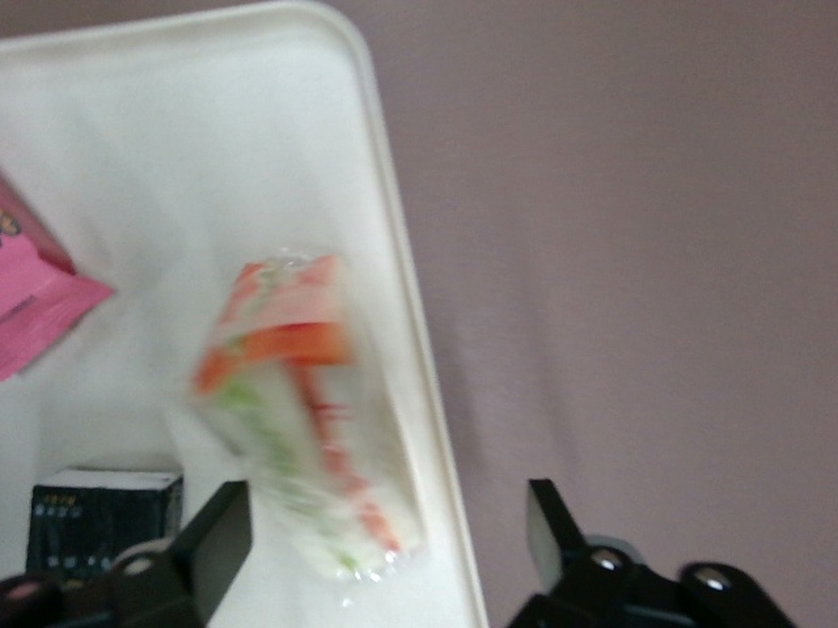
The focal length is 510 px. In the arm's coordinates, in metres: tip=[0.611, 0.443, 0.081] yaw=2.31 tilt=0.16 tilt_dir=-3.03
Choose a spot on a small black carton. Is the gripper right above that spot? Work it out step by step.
Small black carton: at (104, 518)
Going straight down, the gripper lands at: (390, 450)
Error right in the picture ~ -0.119 m
Error up in the picture ~ -0.028 m
Picture right, in the arm's axes = (cos(yaw), sin(yaw)) = (cos(2.31), sin(2.31)) = (-0.674, 0.739)
Picture up, in the arm's axes = (-sin(yaw), cos(yaw)) = (-0.739, -0.674)
Move = error right * picture right + error up * picture up = -0.119 * (-0.674, 0.739) + (-0.028) * (-0.739, -0.674) = (0.101, -0.069) m
Target = tip + move = (0.611, 0.443) + (0.101, -0.069) = (0.712, 0.374) m
Length of the move = sqrt(0.101**2 + (-0.069)**2) = 0.122 m
Lined up (within 0.02 m)? 0.122 >= 0.02, so no
